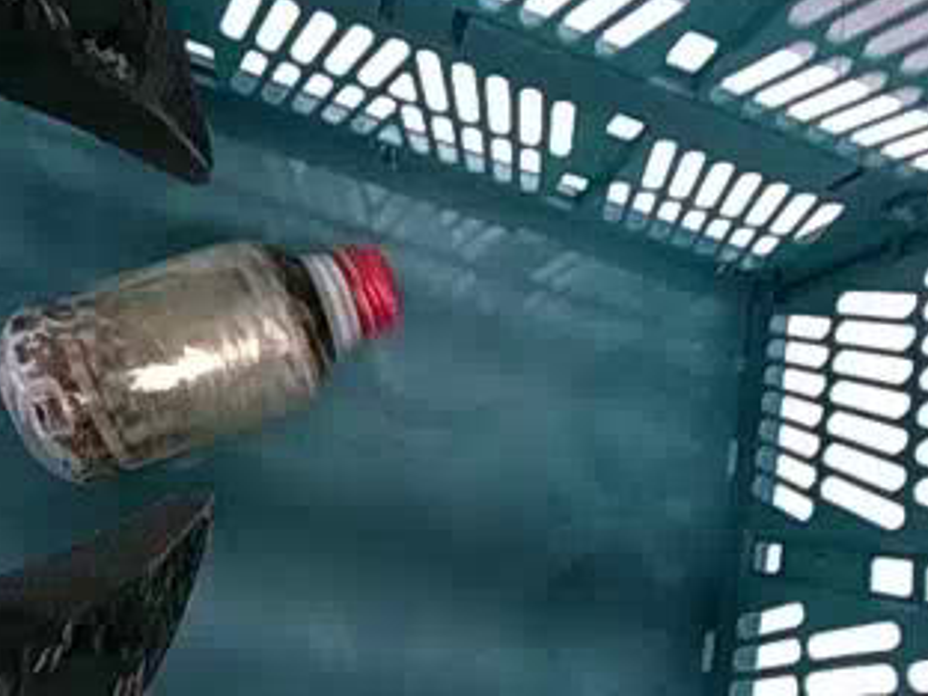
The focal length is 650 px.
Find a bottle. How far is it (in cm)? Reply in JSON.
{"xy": [171, 355], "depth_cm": 21.7}
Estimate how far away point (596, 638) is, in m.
0.301
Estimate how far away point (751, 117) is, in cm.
21.8
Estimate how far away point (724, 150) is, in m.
0.241
